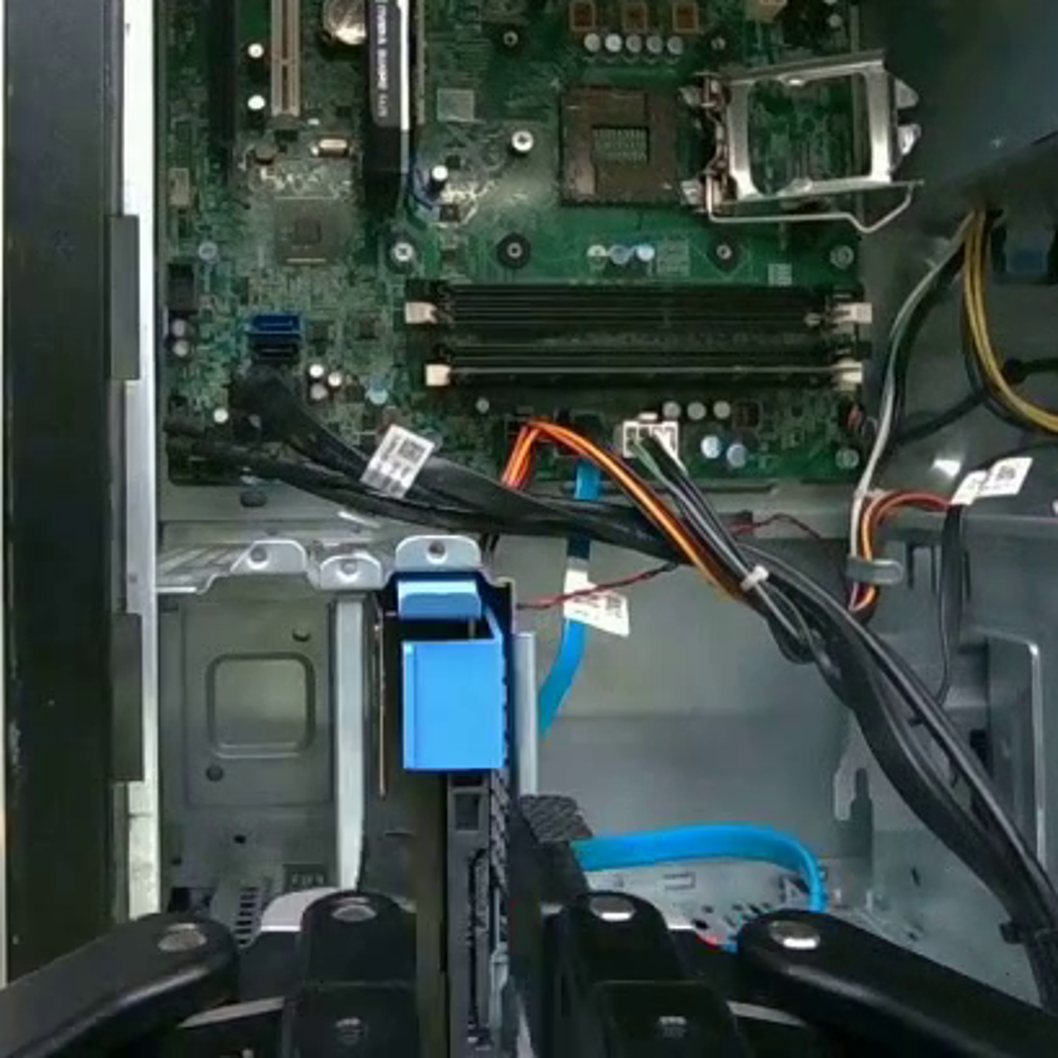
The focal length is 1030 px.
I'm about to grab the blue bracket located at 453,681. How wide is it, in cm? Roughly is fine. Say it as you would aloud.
Two centimetres
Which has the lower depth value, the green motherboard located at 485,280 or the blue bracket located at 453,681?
The blue bracket
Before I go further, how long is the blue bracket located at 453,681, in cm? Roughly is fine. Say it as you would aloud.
Four centimetres
